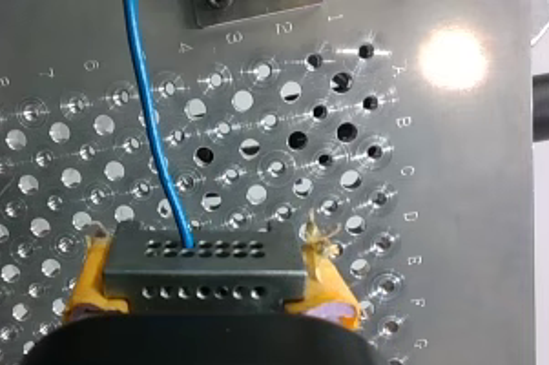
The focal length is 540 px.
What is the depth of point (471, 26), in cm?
21.2
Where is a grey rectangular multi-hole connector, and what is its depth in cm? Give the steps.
Location: (238, 274)
Edge pixels: (106, 267), (303, 267)
Size in the image = 303 - 106 = 197 px
Actual size ~ 4.1 cm
Distance = focal length * actual size / size in the image = 540 * 4.1 / 197 = 11.2 cm
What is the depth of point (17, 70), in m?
0.233
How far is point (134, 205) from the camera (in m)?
0.245
